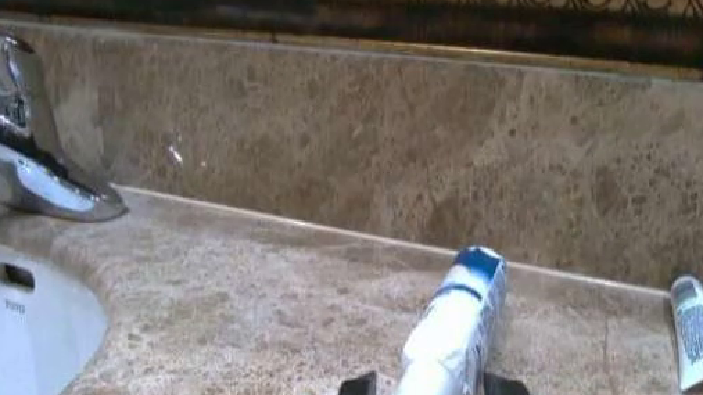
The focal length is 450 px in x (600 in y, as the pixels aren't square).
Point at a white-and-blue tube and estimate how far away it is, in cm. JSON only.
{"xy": [449, 338], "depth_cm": 22.8}
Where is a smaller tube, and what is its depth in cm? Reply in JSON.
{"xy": [700, 330], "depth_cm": 26.9}
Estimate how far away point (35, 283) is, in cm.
33.2
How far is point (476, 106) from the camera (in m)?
0.353
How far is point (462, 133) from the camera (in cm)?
36.1
